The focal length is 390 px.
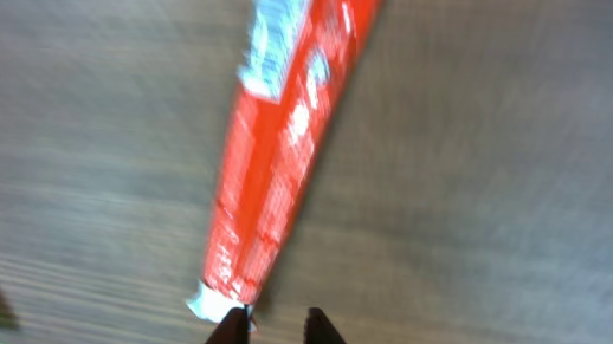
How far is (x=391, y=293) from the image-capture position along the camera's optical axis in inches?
6.36

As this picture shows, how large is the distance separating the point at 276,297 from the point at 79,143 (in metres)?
0.10

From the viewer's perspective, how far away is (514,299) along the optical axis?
6.11 inches

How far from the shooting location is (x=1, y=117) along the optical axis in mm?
145

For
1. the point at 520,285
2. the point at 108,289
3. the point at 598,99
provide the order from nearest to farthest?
the point at 598,99 → the point at 520,285 → the point at 108,289

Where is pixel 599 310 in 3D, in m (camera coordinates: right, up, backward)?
(0.111, -0.053, -0.152)

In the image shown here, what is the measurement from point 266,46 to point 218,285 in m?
0.10

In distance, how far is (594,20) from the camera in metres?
0.11

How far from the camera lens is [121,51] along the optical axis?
128mm

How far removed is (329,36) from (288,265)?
93 millimetres

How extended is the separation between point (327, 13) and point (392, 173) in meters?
0.06

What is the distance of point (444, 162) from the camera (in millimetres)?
132

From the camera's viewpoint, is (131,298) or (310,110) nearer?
(310,110)

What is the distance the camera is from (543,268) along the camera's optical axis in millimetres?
147

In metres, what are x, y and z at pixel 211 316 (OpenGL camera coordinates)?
(-0.044, -0.067, -0.172)

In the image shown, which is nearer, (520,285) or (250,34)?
(250,34)

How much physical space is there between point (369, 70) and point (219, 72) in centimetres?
4.9

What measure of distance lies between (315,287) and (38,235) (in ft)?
0.44

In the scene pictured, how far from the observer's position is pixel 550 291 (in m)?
0.15

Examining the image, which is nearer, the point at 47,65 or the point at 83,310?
the point at 47,65

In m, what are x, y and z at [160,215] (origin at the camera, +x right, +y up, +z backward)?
(-0.062, -0.019, -0.158)

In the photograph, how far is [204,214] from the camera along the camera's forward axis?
0.15 metres

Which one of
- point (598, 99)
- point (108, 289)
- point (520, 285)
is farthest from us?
point (108, 289)
